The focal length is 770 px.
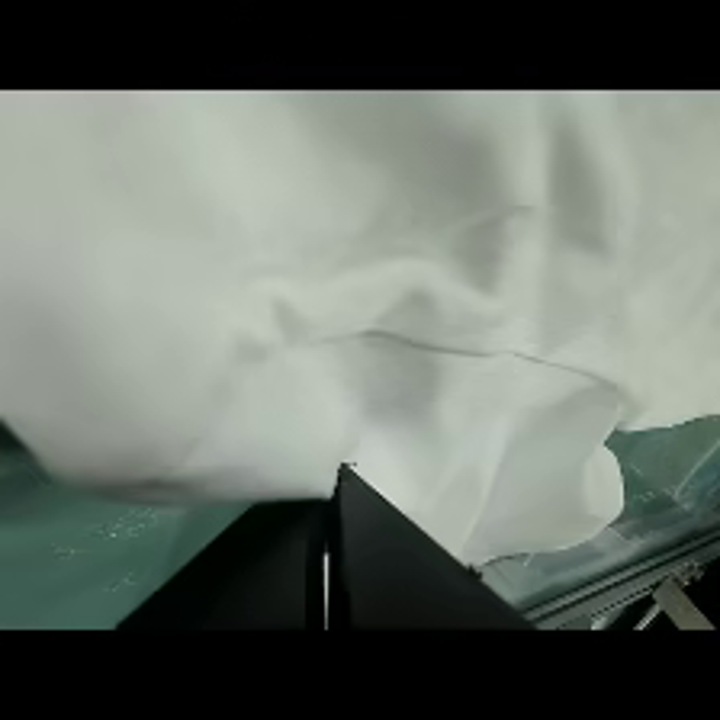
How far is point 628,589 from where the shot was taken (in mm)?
504

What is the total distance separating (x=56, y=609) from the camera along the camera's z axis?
6.74 inches

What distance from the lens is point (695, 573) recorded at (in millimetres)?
559

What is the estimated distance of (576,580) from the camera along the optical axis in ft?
1.418

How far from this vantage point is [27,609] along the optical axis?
166 millimetres

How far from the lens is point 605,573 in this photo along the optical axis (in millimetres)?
460
